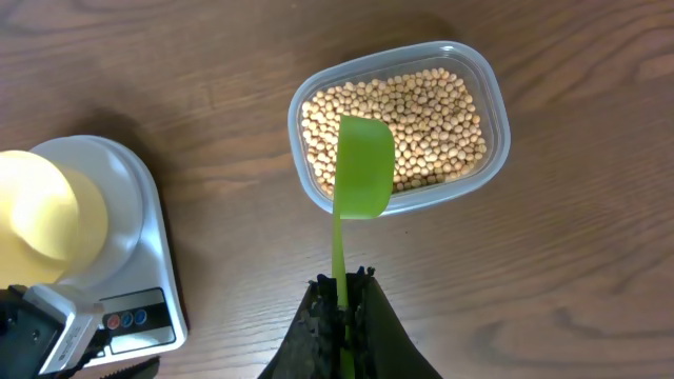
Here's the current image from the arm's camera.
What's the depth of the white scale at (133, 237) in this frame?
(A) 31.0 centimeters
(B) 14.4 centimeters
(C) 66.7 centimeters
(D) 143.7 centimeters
A
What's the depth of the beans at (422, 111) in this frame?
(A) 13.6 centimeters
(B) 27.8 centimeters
B
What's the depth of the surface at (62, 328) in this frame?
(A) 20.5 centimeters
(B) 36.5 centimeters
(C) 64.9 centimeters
A
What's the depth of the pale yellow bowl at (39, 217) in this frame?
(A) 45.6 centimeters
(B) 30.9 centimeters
B
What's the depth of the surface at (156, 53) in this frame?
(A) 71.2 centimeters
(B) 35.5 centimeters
B
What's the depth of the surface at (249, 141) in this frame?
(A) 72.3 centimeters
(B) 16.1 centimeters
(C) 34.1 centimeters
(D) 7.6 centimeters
C
